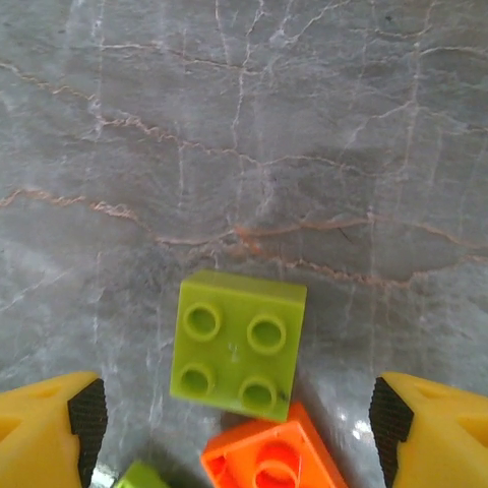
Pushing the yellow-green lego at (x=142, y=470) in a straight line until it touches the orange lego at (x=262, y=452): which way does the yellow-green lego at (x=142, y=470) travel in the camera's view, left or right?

right

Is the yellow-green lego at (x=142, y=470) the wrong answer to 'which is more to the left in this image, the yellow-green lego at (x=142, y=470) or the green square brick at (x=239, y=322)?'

no

